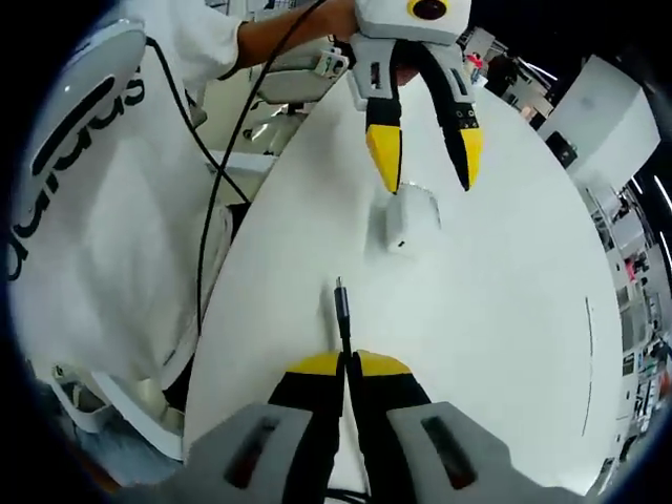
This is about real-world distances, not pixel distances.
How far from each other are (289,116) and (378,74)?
1.535m

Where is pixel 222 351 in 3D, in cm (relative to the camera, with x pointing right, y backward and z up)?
(-8.0, -11.5, -6.1)

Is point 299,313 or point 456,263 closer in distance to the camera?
point 299,313

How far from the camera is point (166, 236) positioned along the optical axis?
20.0 cm

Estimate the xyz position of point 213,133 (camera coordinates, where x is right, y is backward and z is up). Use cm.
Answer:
(-91.9, -114.5, 83.6)

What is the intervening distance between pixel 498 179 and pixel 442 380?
13.11 inches

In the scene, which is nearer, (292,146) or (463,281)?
(463,281)

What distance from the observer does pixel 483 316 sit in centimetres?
16.9

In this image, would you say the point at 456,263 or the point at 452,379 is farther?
the point at 456,263

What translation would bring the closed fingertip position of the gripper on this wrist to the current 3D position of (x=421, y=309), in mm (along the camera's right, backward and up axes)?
(45, -32, 14)

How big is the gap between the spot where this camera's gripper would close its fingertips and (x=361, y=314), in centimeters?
2.5

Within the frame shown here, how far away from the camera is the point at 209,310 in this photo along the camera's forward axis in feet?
0.407

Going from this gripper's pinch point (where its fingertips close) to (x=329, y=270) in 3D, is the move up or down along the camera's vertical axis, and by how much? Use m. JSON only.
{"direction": "up", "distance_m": 0.045}

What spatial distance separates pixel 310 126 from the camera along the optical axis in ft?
0.765

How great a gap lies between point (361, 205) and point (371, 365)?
13.7 centimetres

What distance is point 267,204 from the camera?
0.170 metres

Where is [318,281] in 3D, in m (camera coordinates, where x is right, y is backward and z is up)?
(-0.020, -0.152, -0.018)

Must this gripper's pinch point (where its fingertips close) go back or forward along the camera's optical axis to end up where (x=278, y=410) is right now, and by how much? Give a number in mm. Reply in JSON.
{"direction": "back", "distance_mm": 72}

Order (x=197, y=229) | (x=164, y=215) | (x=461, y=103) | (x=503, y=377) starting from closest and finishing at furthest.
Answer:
1. (x=461, y=103)
2. (x=503, y=377)
3. (x=164, y=215)
4. (x=197, y=229)

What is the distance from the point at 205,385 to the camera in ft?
0.331

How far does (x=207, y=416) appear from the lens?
9.1cm

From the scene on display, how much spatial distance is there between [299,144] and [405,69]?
13.4 cm

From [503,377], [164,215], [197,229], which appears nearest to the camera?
[503,377]

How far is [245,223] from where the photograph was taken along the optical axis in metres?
0.158

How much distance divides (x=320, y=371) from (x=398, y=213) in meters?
0.120

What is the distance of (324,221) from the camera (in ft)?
0.575

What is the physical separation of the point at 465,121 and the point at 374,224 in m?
0.115
